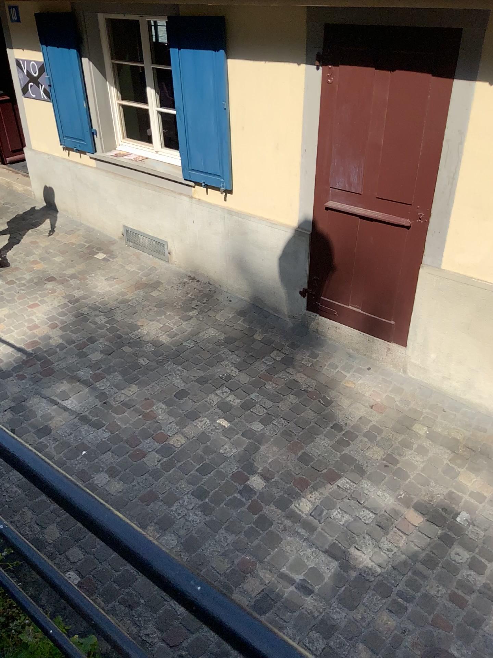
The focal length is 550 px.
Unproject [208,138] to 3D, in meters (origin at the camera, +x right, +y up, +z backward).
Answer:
(-0.32, 1.52, -4.41)

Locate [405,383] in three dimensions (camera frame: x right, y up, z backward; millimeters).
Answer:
(1198, -422, -4137)

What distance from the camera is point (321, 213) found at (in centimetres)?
407

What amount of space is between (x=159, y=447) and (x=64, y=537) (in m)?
0.82

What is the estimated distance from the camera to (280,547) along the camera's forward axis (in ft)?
9.88

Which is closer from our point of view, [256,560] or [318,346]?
[256,560]

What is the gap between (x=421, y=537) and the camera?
3.10m

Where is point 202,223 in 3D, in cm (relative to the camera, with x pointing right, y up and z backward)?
(-41, 94, -497)

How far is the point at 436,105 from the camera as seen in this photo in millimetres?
3197

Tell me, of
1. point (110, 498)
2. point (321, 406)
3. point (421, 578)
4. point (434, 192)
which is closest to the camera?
point (421, 578)

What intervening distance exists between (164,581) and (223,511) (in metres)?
2.73

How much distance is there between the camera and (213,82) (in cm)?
418

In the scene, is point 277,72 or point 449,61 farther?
point 277,72

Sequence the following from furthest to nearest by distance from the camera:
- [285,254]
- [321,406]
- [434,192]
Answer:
1. [285,254]
2. [321,406]
3. [434,192]

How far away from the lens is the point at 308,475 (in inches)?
135

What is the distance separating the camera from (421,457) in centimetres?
359

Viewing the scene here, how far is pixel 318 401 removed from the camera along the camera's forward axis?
402 cm

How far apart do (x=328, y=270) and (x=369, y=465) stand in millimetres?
1540

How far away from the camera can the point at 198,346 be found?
4.49 metres

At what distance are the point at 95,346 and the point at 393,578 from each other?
2790 millimetres

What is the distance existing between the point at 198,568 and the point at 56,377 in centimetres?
192

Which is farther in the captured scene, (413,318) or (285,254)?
(285,254)

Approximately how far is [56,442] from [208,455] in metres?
0.99
